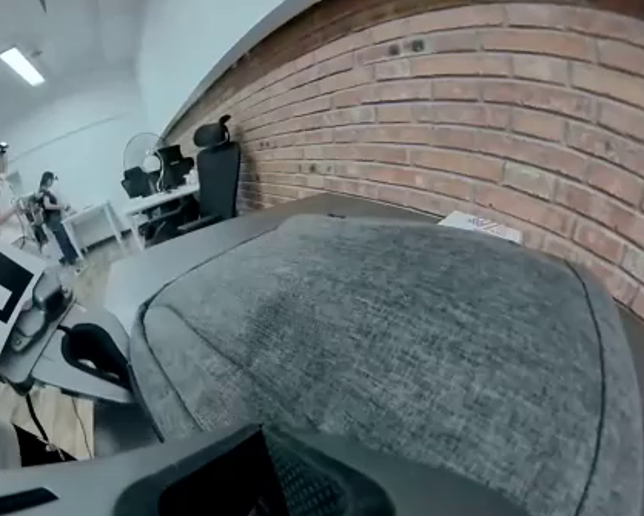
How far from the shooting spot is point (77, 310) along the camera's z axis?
13.7 centimetres

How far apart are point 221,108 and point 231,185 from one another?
0.631 metres

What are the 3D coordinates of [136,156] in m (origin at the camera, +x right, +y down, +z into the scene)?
(-2.722, -1.750, 2.864)

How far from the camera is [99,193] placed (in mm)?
2810

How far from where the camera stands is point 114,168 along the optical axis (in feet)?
9.374

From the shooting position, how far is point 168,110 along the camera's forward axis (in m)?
1.860

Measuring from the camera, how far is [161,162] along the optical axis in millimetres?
1594

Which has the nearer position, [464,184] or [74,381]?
[74,381]

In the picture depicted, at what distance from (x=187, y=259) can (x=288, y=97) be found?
830 millimetres

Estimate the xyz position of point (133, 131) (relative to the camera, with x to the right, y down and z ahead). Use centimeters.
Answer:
(-281.4, -221.9, 286.2)

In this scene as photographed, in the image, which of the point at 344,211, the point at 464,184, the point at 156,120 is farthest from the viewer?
the point at 156,120

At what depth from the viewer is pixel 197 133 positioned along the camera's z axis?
50.25 inches

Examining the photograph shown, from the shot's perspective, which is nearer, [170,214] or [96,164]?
[170,214]

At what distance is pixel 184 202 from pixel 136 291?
1621mm

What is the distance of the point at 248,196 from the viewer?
4.941ft

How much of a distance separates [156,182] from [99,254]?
8.026 ft

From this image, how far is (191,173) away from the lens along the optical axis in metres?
1.845
